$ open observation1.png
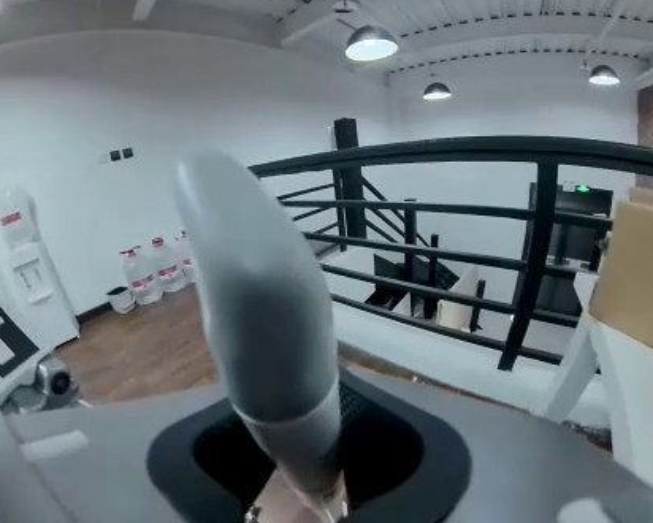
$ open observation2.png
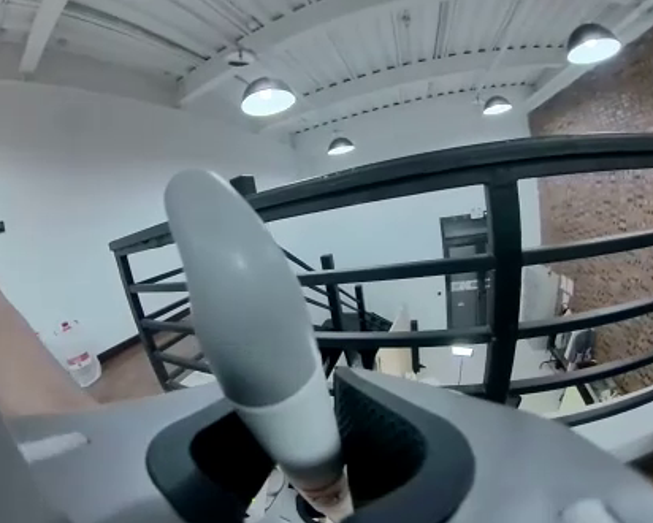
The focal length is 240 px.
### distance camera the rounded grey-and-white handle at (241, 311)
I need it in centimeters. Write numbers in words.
six centimetres

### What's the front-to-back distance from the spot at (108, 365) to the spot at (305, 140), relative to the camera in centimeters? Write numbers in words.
four hundred fourteen centimetres

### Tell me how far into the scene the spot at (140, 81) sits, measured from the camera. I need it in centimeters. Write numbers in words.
one hundred ninety-three centimetres

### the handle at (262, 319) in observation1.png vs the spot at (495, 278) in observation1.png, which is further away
the spot at (495, 278) in observation1.png

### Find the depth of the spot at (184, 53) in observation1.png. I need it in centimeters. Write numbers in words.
one hundred seventy-eight centimetres

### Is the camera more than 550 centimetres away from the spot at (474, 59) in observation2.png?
no

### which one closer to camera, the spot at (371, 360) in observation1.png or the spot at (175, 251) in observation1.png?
the spot at (371, 360) in observation1.png

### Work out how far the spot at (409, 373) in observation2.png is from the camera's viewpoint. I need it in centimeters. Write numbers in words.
four hundred sixty-six centimetres

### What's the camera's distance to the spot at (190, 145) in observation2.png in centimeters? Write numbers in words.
two hundred seventy-seven centimetres

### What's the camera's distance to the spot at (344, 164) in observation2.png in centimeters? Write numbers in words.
five hundred sixty-four centimetres

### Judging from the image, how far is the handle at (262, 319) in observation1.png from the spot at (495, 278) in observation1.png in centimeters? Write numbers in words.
six hundred fifty-nine centimetres

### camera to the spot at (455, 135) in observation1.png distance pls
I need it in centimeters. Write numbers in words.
four hundred seventy-eight centimetres

